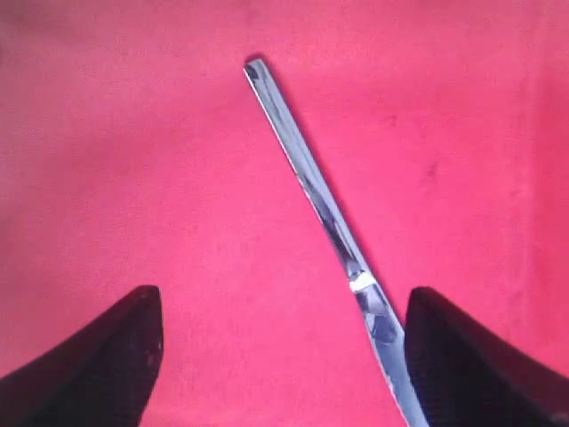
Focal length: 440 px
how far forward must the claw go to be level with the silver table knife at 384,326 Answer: Approx. 56 mm.
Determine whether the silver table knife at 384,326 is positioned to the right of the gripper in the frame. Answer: yes
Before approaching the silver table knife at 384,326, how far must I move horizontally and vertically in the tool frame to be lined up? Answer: Right by 45 mm, down by 47 mm.
